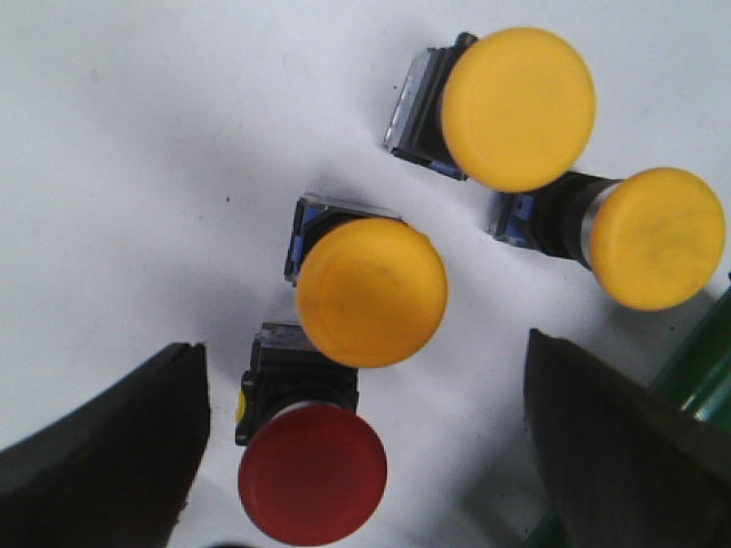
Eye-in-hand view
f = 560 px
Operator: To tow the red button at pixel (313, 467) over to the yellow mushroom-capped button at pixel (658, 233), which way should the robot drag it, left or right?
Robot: right
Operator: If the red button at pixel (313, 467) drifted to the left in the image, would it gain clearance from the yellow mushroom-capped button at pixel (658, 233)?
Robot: yes
